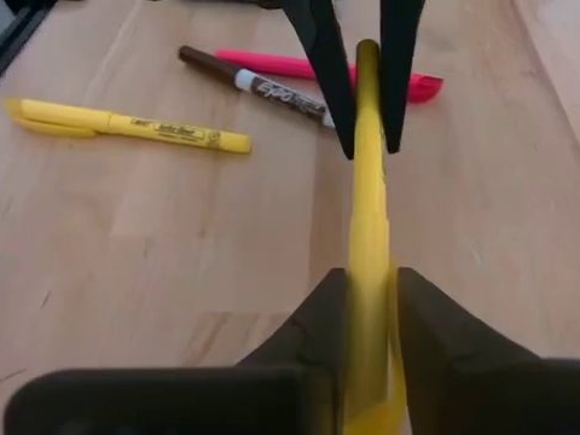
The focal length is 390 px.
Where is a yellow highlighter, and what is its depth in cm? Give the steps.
Location: (48, 119)
Edges: (7, 112), (250, 148)
Size in the image = sqrt((250 - 7)^2 + (148 - 112)^2) = 246 px
True size ≈ 13.2 cm
Distance from the camera = focal length * true size / size in the image = 390 * 13.2 / 246 = 20.9 cm
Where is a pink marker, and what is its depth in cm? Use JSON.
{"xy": [282, 65], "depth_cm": 22.9}
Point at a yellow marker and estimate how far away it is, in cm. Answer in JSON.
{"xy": [373, 409], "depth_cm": 7.9}
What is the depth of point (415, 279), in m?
0.095
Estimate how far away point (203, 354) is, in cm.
14.6
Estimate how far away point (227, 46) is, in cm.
24.9
